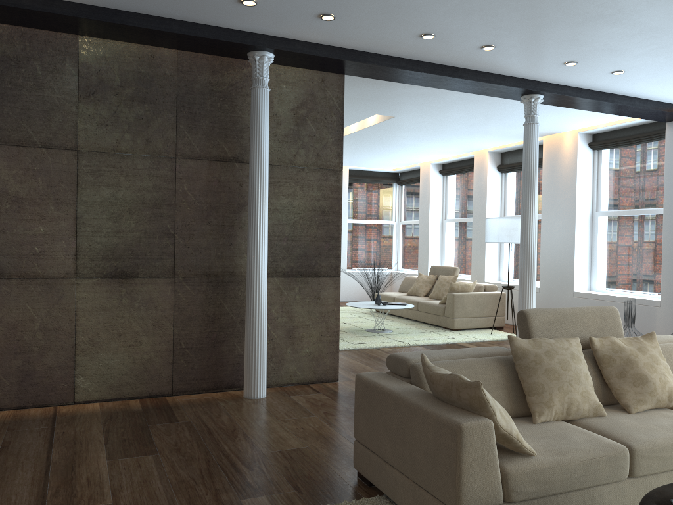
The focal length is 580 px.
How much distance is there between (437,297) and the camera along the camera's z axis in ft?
32.3

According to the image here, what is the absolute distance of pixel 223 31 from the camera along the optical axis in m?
4.59

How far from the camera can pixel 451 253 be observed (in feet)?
39.1

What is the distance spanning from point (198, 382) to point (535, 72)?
4.25m

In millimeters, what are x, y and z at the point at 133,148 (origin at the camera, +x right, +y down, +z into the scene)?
(-1650, -848, 4744)

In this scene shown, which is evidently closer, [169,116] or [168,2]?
[168,2]

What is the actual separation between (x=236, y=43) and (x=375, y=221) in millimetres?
9234

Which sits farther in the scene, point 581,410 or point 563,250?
point 563,250

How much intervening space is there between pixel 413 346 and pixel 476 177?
14.4 feet

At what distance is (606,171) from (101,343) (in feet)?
23.7

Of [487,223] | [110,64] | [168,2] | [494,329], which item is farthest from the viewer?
[494,329]

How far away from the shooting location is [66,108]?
14.9 ft

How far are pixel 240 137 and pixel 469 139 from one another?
16.9 feet

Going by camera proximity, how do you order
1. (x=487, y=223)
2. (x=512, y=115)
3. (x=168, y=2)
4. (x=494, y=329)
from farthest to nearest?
1. (x=494, y=329)
2. (x=487, y=223)
3. (x=512, y=115)
4. (x=168, y=2)

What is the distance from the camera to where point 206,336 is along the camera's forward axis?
16.5ft

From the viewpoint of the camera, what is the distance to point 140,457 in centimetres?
352

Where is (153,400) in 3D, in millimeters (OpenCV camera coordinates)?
(-1498, 1213, 4770)

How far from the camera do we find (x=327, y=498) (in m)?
3.02

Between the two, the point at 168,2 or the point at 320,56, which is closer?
the point at 168,2

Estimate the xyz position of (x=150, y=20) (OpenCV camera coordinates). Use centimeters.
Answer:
(-139, -174, 436)

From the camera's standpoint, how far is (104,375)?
15.4 feet

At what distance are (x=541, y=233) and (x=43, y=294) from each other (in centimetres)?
723

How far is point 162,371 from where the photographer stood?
4.88 metres
